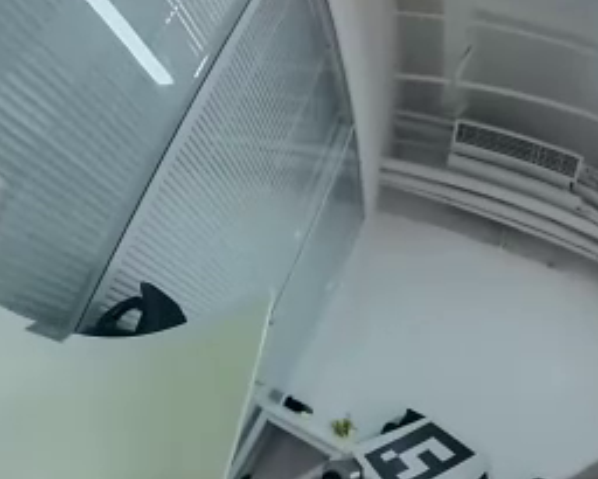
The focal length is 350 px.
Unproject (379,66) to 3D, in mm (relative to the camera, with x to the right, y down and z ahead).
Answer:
(519, -1012, 2194)

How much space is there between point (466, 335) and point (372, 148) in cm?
127.9

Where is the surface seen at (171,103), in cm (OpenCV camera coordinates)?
(-26.5, -31.9, 76.7)

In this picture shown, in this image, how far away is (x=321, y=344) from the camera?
92.37 inches

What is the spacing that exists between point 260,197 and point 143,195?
1.885ft

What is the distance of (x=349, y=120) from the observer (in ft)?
6.601

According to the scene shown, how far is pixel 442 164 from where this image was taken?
2.771 m

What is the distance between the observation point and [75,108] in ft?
1.766

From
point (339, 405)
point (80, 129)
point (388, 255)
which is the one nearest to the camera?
point (80, 129)

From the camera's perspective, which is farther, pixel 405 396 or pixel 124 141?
pixel 405 396

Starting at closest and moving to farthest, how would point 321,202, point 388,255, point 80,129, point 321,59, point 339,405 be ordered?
point 80,129 → point 321,59 → point 321,202 → point 339,405 → point 388,255

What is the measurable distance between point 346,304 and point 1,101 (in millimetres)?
2313

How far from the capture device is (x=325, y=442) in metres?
1.638

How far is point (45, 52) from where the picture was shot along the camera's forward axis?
1.505 feet

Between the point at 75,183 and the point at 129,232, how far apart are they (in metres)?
0.181

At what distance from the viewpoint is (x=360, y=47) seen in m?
1.836

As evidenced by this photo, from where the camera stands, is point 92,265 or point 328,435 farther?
point 328,435

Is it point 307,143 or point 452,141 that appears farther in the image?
point 452,141

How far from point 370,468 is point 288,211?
52.95 inches

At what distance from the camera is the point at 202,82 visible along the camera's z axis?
84.6 cm

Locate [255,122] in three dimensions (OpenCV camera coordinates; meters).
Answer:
(-0.120, -0.370, 1.138)

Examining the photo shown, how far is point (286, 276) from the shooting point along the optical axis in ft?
5.451

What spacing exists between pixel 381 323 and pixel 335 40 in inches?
64.35
